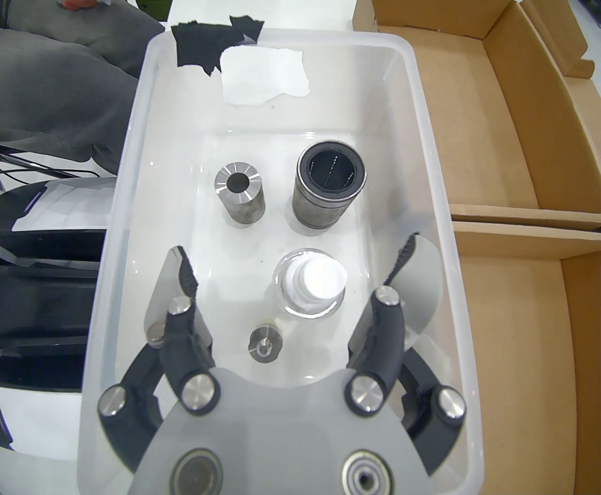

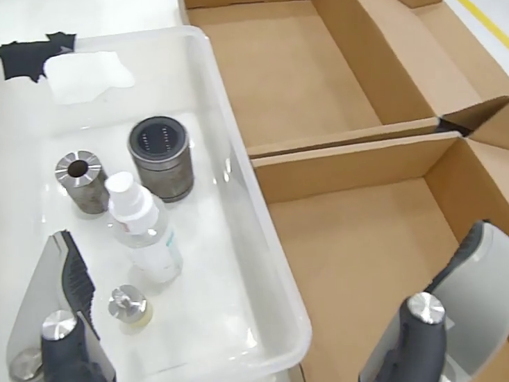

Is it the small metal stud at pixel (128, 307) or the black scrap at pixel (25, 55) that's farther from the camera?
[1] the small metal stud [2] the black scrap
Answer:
2
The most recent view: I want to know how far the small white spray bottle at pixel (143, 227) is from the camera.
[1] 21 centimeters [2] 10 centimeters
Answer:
1
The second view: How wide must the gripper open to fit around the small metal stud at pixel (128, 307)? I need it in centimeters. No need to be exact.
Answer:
3 centimeters
